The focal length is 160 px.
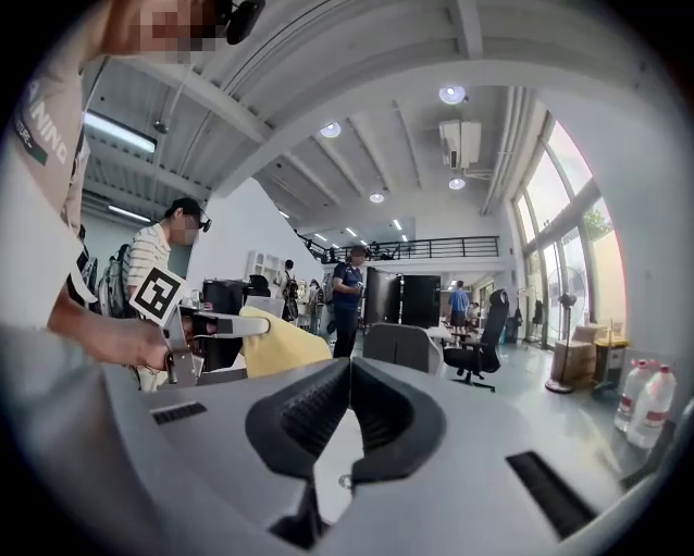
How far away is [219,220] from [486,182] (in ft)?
25.987

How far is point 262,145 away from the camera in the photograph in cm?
134.5

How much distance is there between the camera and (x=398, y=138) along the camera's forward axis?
412.1 centimetres

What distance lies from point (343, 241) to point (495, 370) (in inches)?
316.31

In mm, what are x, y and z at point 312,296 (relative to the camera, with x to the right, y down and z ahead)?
(-932, 503, 4429)

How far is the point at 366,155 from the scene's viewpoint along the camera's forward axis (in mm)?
4996

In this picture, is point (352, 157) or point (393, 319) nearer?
point (393, 319)

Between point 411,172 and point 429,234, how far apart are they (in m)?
2.508

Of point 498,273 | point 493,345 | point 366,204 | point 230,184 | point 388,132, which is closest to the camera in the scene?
point 493,345

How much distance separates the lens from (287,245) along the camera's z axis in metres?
4.480

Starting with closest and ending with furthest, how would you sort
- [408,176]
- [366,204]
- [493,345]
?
[493,345] < [408,176] < [366,204]

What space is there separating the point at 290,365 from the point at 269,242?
4.275 meters

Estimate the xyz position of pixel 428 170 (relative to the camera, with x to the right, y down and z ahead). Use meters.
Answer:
(2.891, -3.904, 4.953)

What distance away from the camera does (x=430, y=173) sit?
16.602 ft

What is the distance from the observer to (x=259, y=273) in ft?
11.860

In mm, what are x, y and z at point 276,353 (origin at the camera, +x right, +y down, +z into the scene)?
(-110, 117, 235)

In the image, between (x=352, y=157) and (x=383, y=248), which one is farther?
(x=383, y=248)

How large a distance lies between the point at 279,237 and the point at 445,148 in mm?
5170

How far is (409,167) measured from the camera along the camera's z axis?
518.1 cm

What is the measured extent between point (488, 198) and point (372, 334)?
6371 mm

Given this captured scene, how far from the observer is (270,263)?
389.9 cm

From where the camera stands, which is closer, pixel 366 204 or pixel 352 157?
pixel 352 157

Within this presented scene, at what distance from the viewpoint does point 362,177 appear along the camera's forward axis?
6.144 metres
